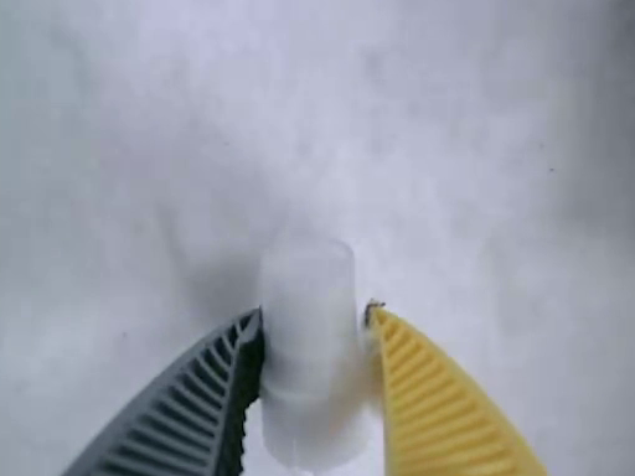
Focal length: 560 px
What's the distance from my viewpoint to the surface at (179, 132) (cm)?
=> It's roughly 15.1 cm from the lens.
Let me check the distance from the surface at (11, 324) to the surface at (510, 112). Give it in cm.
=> I get 14.9 cm.
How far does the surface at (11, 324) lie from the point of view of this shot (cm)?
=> It's about 16.2 cm away.
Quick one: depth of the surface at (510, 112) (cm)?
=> It's about 14.5 cm away.
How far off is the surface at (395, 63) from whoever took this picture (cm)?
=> Roughly 14.5 cm from the viewpoint.
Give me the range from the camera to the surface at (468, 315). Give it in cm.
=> Roughly 15.3 cm from the viewpoint.
